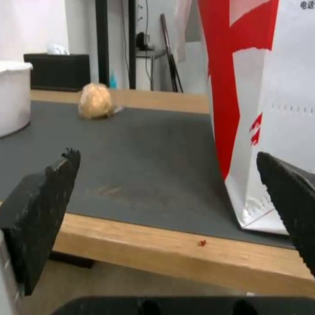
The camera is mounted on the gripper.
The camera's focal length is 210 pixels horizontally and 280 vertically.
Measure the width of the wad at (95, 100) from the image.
8.1 centimeters
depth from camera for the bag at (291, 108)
19.3 centimeters
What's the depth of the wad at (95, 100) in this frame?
49.3 centimeters
